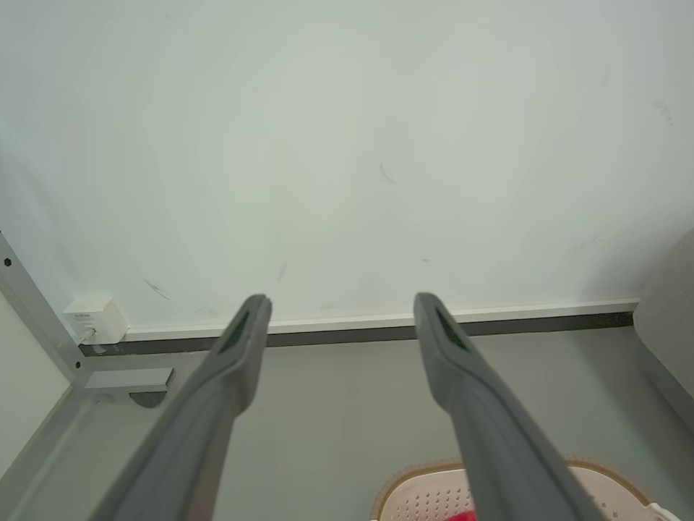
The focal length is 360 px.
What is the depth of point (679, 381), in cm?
50.5
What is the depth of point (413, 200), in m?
0.61
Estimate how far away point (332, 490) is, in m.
0.54
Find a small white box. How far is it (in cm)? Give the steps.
Position in the image: (95, 317)
Opposite edges: (86, 300), (108, 344)
Size in pixels = sqrt((108 - 86)**2 + (344 - 300)**2) = 49 px
Physical size ~ 10.3 cm
Depth = focal length * physical size / size in pixels = 360 * 10.3 / 49 = 75.7 cm
